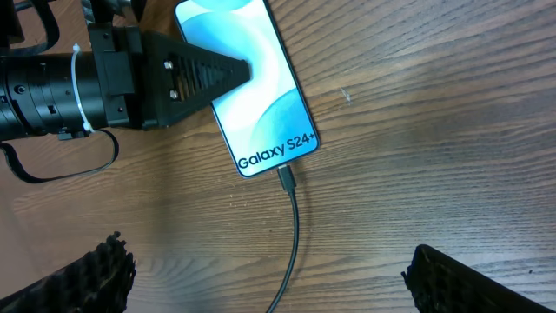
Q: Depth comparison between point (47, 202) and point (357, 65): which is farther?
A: point (47, 202)
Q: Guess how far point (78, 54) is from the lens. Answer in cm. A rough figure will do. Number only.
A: 19
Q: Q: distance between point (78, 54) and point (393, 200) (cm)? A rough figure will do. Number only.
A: 26
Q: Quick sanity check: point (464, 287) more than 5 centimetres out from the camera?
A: yes
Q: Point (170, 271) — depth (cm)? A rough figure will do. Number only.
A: 42
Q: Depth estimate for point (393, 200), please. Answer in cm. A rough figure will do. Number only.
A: 24
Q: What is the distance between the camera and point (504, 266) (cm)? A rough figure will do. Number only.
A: 21
